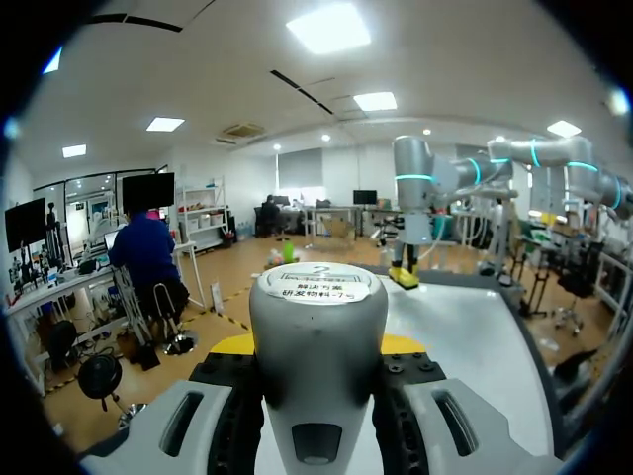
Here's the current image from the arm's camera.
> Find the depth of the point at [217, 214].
457 centimetres.
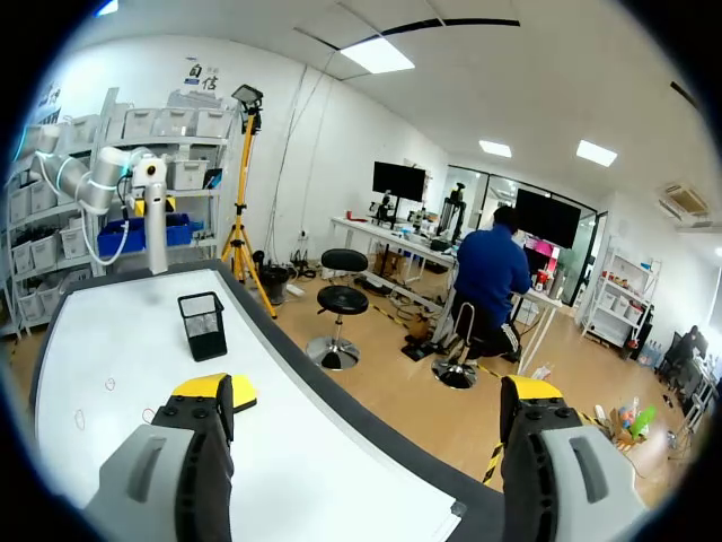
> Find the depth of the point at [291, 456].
23 centimetres.
